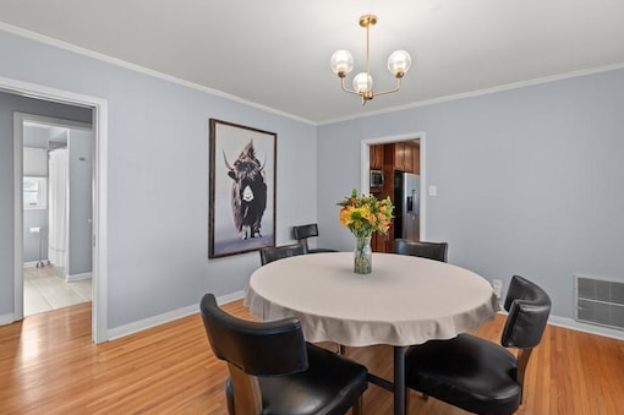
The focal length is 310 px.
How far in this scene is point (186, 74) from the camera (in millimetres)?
3029

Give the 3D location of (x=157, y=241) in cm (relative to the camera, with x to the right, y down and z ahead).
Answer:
(-150, 32, 309)

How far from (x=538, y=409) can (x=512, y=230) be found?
1.85 metres

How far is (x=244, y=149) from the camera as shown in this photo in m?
3.81

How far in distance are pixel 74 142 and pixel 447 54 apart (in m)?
5.23

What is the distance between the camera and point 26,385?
215 cm

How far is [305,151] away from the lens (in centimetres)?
475

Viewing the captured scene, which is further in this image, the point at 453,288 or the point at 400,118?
the point at 400,118

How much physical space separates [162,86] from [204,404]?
275 centimetres

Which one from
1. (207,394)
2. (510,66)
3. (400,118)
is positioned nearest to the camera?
(207,394)

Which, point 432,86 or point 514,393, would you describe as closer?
point 514,393

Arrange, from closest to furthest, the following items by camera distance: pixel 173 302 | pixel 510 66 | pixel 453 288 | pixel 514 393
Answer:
pixel 514 393 < pixel 453 288 < pixel 510 66 < pixel 173 302

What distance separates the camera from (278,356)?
3.42 feet

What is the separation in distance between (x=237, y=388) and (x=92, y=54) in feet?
9.33

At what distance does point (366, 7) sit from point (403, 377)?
2.07m

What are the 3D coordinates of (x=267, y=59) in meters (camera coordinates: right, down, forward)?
(-0.38, -1.29, 2.67)

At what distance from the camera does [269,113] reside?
415 cm

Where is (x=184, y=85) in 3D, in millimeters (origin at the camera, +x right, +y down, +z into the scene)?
(-1320, -1276, 3218)

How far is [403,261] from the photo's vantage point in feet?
7.47

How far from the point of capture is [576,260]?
2897 mm

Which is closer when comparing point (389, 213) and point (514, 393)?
point (514, 393)

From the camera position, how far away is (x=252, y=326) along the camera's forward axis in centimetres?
103

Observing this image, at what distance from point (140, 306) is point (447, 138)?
3714 mm
